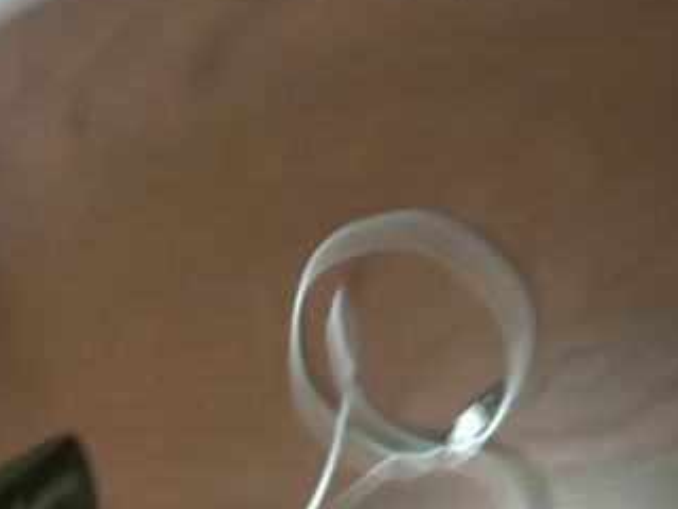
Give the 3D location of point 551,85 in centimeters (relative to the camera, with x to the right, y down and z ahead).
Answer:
(9.5, -7.5, 29.6)

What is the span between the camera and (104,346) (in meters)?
0.447

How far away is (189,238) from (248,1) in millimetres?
137

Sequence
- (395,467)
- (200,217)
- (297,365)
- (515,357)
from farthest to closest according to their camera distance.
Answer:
(200,217), (297,365), (395,467), (515,357)

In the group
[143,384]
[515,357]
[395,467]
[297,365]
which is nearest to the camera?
[515,357]

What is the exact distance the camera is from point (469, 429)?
0.325m

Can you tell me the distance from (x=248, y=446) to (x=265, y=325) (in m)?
0.070

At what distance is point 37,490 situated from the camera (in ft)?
0.289

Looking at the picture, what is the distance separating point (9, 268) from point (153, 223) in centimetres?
13.5

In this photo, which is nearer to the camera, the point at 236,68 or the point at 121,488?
the point at 236,68

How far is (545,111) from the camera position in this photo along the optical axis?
29.9 cm

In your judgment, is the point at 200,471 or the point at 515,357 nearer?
the point at 515,357

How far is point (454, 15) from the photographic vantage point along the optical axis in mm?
318

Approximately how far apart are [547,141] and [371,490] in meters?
0.196

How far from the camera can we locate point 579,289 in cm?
29.5

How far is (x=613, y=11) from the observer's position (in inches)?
11.07

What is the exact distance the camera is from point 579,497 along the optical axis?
300 millimetres

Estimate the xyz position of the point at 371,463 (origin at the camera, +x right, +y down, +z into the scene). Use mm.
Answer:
(18, 107, 354)

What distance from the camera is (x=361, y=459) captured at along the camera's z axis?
14.05 inches

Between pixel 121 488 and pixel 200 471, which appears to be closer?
pixel 200 471

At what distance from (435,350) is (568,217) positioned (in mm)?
91

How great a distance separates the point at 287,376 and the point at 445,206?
129 mm

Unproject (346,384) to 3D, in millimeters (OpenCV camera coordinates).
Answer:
(5, 67, 359)
